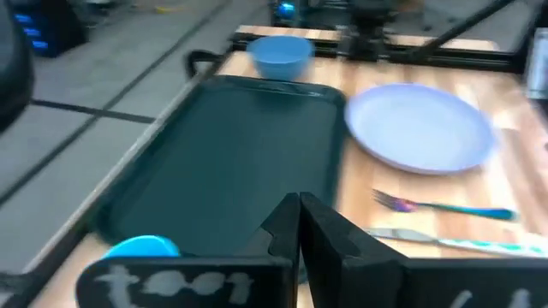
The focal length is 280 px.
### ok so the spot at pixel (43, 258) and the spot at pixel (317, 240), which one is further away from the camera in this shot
The spot at pixel (43, 258) is further away.

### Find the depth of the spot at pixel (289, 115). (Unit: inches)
22.9 inches from the camera.

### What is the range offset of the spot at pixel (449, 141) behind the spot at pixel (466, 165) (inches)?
Looks like 2.7 inches.

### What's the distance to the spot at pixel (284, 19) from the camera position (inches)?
Its depth is about 94.7 inches.

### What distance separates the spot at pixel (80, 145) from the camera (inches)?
Around 71.4 inches.

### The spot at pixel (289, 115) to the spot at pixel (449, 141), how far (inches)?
I'd say 12.1 inches.

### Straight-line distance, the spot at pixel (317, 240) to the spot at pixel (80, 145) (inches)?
Best guess: 85.6 inches.

